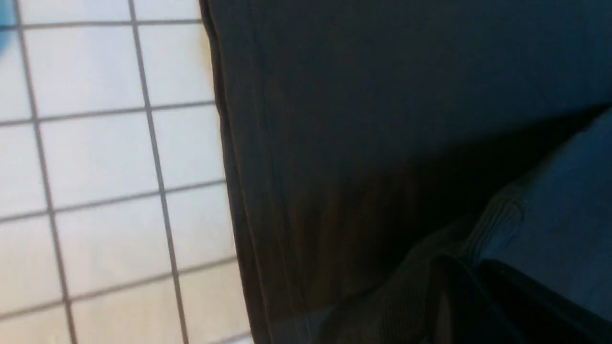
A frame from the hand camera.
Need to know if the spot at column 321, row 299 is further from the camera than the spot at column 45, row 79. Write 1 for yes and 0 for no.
1
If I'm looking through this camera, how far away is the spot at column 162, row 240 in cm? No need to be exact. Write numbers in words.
twenty centimetres
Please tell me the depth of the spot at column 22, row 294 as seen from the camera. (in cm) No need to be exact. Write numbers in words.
eighteen centimetres
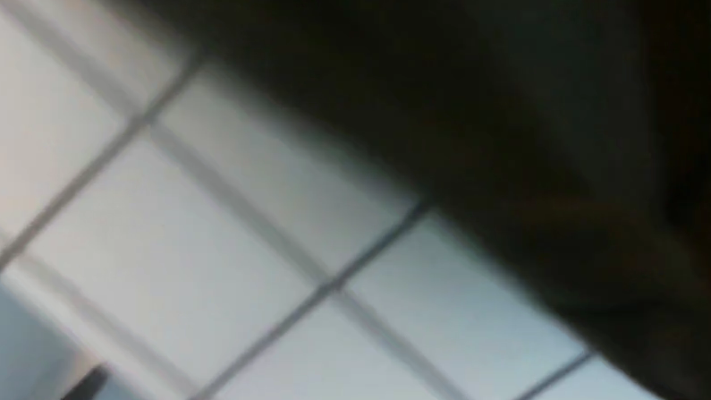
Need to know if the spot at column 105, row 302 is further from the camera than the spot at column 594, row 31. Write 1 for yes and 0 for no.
1
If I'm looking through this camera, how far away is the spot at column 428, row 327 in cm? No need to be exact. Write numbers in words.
seventeen centimetres
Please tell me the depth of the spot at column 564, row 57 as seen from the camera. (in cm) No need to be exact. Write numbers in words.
fifteen centimetres
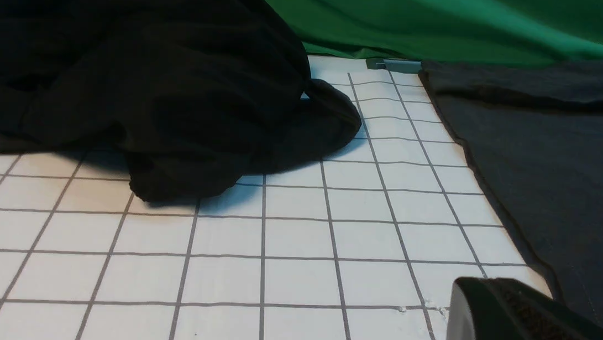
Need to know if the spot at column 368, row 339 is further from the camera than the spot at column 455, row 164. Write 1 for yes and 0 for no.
0
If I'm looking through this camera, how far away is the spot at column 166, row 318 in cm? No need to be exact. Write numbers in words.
twenty-eight centimetres
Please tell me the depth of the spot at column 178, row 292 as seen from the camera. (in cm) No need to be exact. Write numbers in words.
twenty-nine centimetres
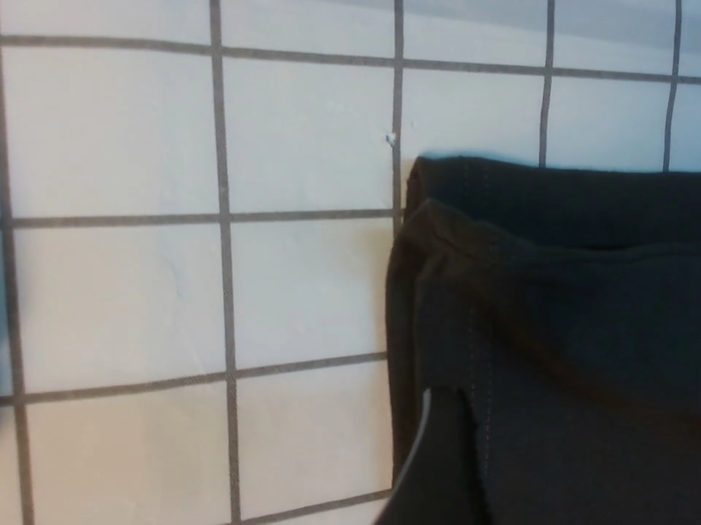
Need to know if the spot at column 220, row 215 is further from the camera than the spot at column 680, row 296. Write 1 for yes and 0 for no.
0
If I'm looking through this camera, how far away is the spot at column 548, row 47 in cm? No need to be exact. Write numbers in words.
nineteen centimetres
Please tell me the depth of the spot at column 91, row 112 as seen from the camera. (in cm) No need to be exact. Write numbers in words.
fifteen centimetres
